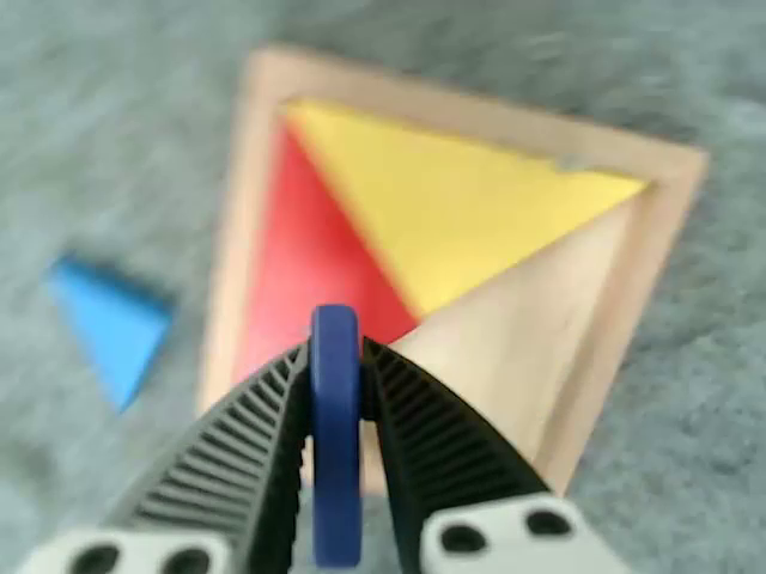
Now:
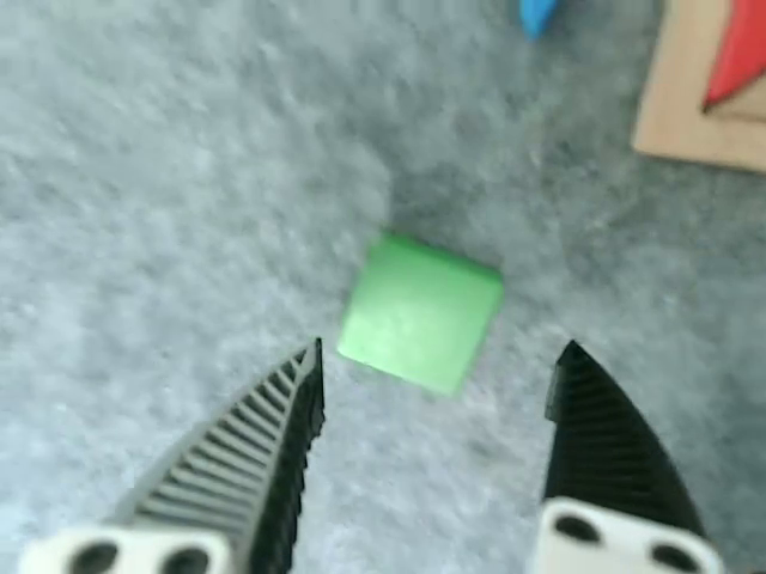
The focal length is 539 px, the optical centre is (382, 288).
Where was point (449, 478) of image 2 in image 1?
out of view
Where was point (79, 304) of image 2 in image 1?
out of view
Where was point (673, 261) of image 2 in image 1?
hidden
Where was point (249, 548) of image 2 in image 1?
on the gripper
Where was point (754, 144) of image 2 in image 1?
hidden
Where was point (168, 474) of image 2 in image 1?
on the gripper
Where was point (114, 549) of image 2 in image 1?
on the gripper
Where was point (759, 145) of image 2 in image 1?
hidden
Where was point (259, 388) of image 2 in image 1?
on the gripper
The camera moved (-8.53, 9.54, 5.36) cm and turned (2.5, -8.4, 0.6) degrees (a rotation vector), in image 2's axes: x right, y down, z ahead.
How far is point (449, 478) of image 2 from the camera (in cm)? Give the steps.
Same point in image 1: out of view, so can't triangulate
Depth by eye ~ 16.3 cm
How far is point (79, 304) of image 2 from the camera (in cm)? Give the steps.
Same point in image 1: out of view, so can't triangulate
Depth by eye ~ 15.6 cm
